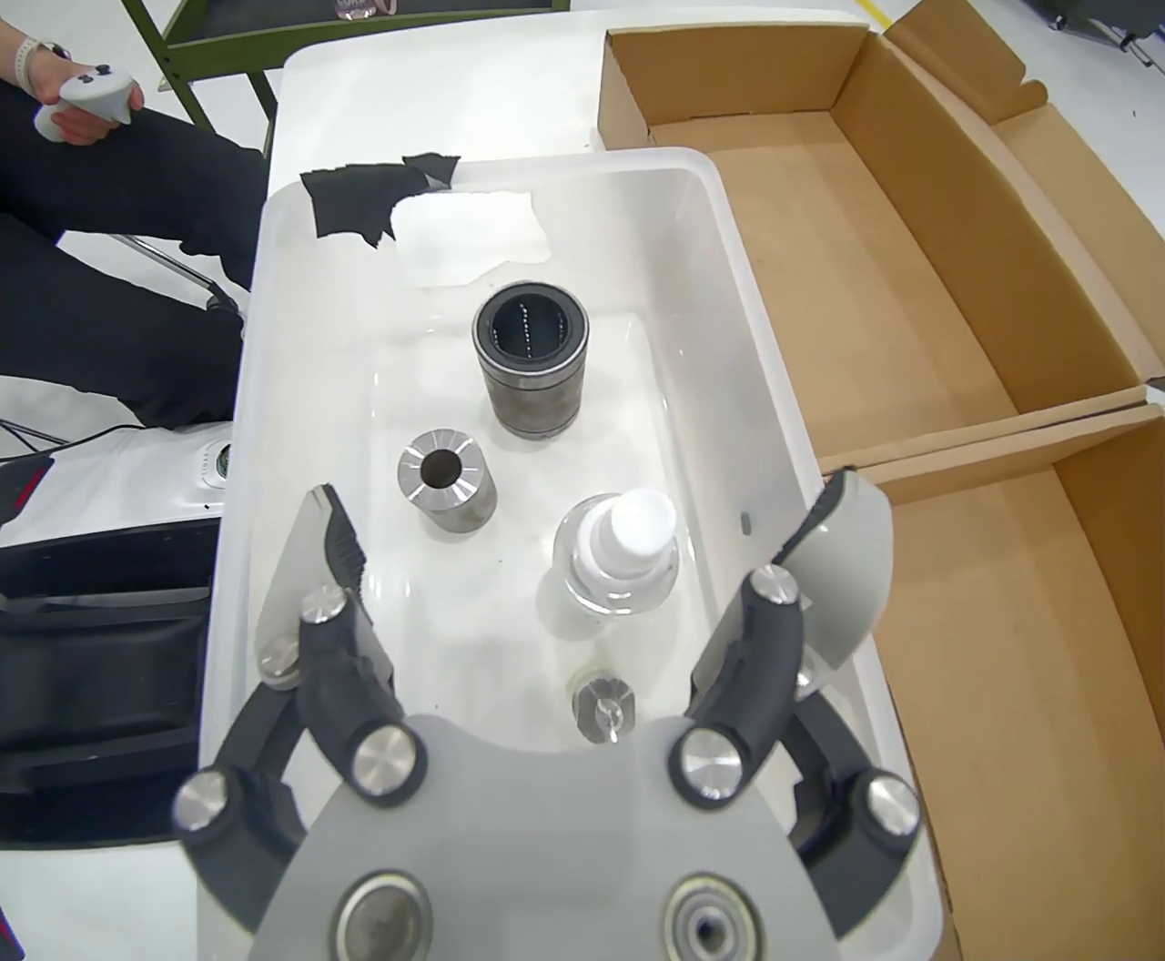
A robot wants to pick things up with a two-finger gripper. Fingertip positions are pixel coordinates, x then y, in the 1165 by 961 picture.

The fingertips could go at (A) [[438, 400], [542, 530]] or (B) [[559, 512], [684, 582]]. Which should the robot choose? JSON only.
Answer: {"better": "B", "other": "misses"}

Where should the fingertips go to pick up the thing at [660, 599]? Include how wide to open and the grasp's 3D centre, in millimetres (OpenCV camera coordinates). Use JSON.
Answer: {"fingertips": [[553, 595], [681, 512]], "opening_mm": 52, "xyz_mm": [17, 32, 146]}

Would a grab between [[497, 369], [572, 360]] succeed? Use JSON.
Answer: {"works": false, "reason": "too_narrow"}

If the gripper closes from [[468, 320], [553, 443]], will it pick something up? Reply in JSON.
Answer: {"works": true}

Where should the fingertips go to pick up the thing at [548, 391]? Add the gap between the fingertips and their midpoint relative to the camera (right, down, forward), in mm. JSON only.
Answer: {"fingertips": [[461, 373], [607, 357]], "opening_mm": 73, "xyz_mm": [-17, -46, 215]}

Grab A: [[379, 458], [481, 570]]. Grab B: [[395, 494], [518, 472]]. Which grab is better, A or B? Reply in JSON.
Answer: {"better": "B", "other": "blocked"}

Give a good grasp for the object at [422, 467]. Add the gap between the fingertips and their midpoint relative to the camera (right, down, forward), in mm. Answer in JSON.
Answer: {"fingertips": [[441, 413], [473, 572]], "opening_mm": 84, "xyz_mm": [-56, 15, 215]}

